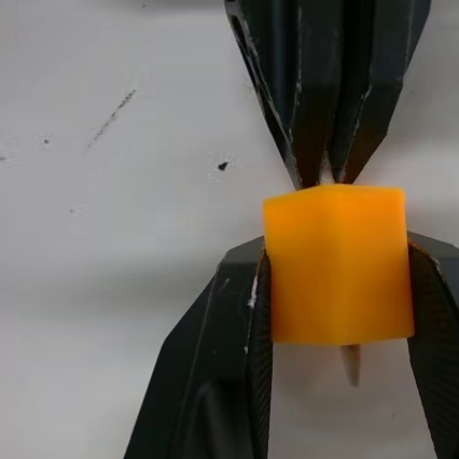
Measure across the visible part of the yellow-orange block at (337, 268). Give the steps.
True span: about 3.0 cm
Endpoints: (332, 185), (343, 343)
Apparent span = sqrt((343 - 332)^2 + (343 - 185)^2) = 158 px
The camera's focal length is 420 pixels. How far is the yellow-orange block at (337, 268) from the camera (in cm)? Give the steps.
Distance from the camera = focal length * true span / apparent span = 420 * 3.0 / 158 = 8.0 cm
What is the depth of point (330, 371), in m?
0.09
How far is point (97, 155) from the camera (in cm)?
11.0
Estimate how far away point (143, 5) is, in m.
0.12
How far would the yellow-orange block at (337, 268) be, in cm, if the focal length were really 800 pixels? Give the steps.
Distance from the camera = focal length * true span / apparent span = 800 * 3.0 / 158 = 15.2 cm
